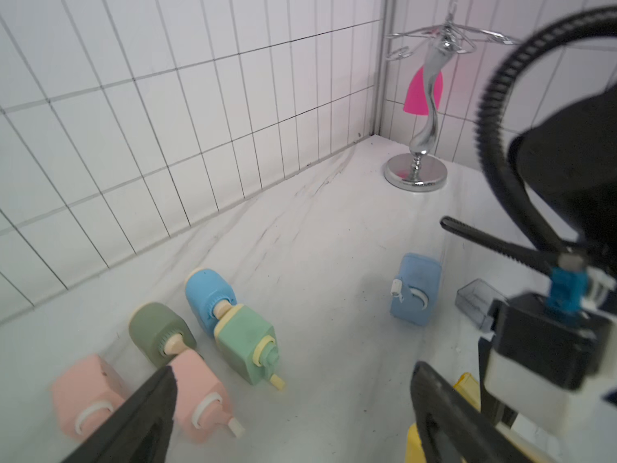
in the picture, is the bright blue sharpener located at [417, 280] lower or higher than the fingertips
higher
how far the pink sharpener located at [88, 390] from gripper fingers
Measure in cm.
32.6
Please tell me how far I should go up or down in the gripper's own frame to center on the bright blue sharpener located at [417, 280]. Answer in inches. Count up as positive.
-5.8
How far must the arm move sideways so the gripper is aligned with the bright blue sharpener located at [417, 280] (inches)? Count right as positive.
7.1
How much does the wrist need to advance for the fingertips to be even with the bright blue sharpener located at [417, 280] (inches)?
9.2
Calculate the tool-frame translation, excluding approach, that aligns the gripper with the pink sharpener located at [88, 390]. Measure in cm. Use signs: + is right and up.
[-21.6, -20.7]
